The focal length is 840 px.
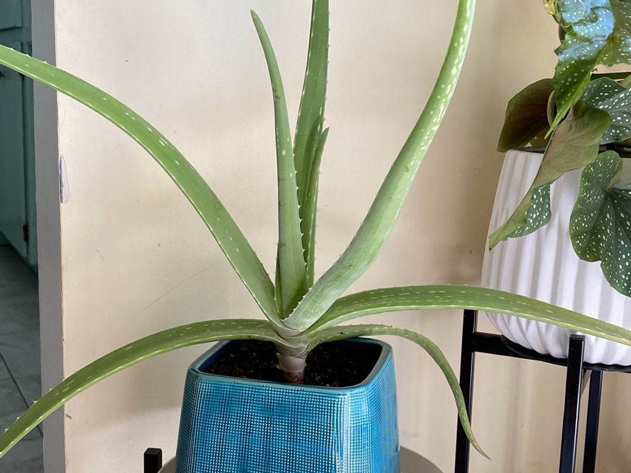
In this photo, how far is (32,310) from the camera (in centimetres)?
236

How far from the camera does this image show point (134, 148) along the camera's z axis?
35.8 inches

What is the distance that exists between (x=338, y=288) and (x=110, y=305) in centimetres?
38

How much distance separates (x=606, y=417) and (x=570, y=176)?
63cm

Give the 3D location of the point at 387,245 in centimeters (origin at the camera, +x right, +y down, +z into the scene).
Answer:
(9, 1, 108)

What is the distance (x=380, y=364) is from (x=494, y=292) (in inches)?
4.4

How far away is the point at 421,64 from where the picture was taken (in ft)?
3.50

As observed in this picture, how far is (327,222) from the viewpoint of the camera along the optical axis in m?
1.03

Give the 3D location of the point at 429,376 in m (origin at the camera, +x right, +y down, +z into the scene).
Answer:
(0.16, 0.19, 1.15)

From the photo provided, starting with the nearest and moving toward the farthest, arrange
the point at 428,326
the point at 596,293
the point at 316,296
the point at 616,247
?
the point at 316,296, the point at 616,247, the point at 596,293, the point at 428,326

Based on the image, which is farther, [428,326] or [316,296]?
[428,326]

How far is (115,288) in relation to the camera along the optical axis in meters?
0.92

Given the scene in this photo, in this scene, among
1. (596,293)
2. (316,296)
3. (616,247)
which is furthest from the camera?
(596,293)

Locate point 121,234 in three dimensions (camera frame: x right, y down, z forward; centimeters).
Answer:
(-21, 0, 92)

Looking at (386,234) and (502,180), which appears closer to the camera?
(386,234)

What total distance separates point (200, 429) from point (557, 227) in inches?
17.1

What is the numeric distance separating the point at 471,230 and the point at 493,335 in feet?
0.60

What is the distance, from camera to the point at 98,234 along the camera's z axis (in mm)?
905

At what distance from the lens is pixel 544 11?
44.9 inches

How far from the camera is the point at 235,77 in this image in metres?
0.95

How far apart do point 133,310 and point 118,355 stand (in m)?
0.29

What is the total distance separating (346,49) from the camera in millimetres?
1012

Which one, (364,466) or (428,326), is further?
(428,326)
